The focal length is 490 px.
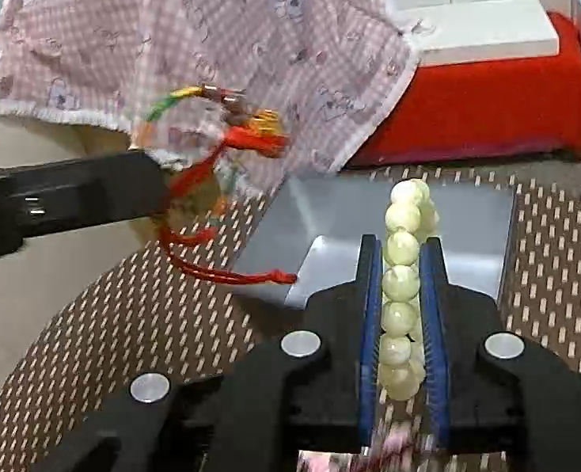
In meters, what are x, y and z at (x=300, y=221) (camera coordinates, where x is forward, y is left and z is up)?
(0.329, -0.007, 0.010)

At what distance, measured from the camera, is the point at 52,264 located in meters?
1.047

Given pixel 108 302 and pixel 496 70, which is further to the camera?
pixel 496 70

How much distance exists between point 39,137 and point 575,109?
4.306ft

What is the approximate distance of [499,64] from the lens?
106.4cm

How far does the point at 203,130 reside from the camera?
33.10 inches

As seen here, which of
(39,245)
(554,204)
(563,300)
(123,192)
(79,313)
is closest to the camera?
(123,192)

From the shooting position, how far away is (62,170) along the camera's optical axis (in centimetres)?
12.4

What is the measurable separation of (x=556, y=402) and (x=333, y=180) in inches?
9.55

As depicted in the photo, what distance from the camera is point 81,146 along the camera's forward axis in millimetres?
1101

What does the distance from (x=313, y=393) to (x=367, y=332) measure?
0.018 meters

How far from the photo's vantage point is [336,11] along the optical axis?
1.081 metres

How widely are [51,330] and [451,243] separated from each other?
320 mm

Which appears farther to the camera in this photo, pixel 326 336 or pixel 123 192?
pixel 123 192

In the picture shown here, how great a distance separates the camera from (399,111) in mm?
1209

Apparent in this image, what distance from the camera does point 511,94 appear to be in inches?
43.34

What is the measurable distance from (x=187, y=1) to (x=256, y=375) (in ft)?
2.595

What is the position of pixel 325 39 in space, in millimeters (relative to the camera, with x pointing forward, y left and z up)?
(1102, -76, 465)

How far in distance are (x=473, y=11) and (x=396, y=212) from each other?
1339mm

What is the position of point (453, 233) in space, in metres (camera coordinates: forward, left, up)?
(0.289, -0.099, 0.000)

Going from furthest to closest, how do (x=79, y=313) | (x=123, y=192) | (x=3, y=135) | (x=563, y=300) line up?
(x=3, y=135) → (x=79, y=313) → (x=563, y=300) → (x=123, y=192)

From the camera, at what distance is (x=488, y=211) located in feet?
0.856

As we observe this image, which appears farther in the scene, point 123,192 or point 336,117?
point 336,117
